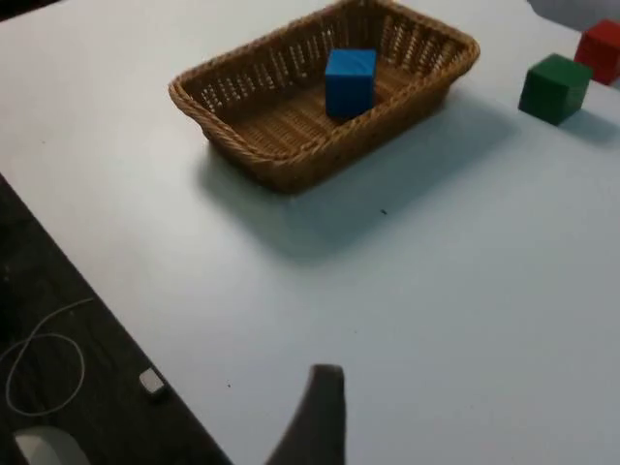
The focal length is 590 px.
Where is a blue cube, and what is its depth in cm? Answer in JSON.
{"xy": [350, 82], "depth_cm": 61.0}
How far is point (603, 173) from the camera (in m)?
0.58
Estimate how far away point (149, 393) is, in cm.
128.4
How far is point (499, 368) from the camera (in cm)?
44.1
